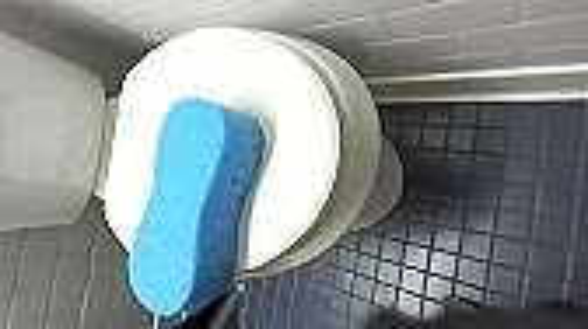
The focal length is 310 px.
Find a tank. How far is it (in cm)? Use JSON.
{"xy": [47, 131], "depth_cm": 54.2}
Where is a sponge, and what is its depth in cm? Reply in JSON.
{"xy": [197, 204], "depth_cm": 30.8}
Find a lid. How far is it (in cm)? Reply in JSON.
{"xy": [288, 113], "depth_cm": 33.8}
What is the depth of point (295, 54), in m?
0.347
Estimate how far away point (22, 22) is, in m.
0.649
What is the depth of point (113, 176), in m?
0.549
